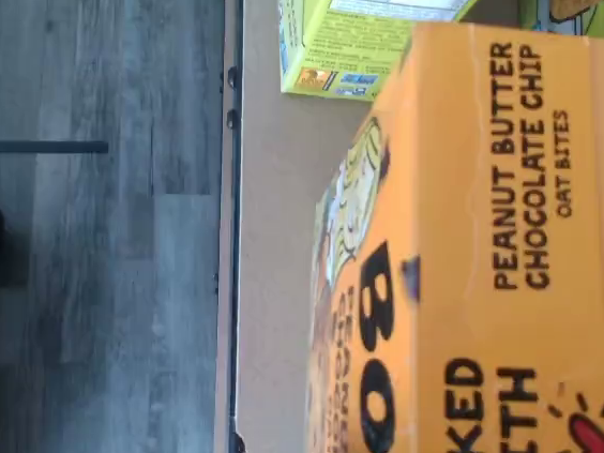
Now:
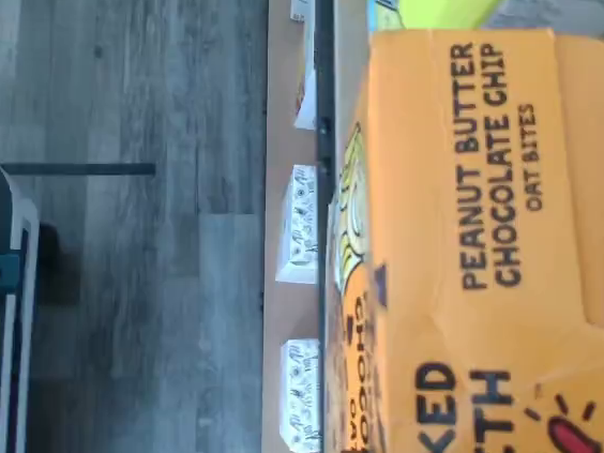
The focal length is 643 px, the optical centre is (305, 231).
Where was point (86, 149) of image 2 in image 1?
[35, 126]
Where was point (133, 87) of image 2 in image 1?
[85, 62]
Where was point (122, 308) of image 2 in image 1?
[72, 291]
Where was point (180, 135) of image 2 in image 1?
[134, 113]
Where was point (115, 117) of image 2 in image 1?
[66, 93]
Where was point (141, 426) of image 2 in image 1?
[92, 412]
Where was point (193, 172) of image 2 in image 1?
[147, 151]
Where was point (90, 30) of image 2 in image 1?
[41, 3]
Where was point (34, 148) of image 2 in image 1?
out of view
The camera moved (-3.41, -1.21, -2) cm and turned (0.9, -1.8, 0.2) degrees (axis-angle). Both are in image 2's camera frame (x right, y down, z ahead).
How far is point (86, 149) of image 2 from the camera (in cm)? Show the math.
In image 1: (35, 126)
Lens distortion: small
Without the rotation = (35, 126) rotated by (-0.9, 1.8, -0.2) degrees = (59, 138)
Disparity in x = 59 - 86 = -27 px
Pixels from centre = 59 - 305 = -246 px
Depth = (focal length * move right - pixels from centre * move ahead) / disparity = (643 * (-3.41) - (-246) * (-2)) / (-27) = (-2192.63 - 492) / (-27) = -2684.63 / (-27) = 99.4 cm
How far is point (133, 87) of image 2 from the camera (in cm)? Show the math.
In image 1: (85, 62)
Lens distortion: small
Without the rotation = (85, 62) rotated by (-0.9, 1.8, -0.2) degrees = (108, 75)
Disparity in x = 108 - 133 = -25 px
Pixels from centre = 108 - 305 = -197 px
Depth = (focal length * move right - pixels from centre * move ahead) / disparity = (643 * (-3.41) - (-197) * (-2)) / (-25) = (-2192.63 - 394) / (-25) = -2586.63 / (-25) = 103.5 cm
